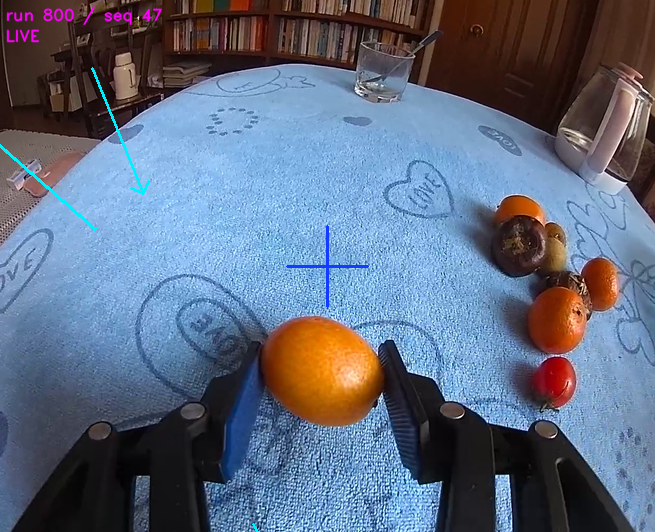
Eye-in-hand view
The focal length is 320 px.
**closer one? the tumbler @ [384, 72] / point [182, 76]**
tumbler @ [384, 72]

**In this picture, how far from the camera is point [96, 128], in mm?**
1284

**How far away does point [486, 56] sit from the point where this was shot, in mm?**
1337

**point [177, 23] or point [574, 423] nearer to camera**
point [574, 423]

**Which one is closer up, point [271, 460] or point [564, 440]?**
point [564, 440]

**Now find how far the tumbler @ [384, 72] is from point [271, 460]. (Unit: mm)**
430

